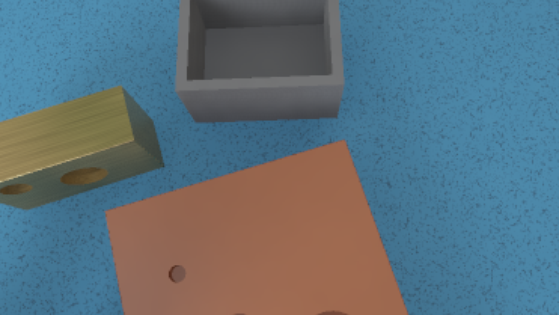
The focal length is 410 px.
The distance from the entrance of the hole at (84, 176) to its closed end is 0.006 metres.
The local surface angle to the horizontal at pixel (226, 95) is 88°.
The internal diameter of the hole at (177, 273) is 0.009 metres.
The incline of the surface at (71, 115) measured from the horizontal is 0°.
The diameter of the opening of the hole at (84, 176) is 0.025 metres.
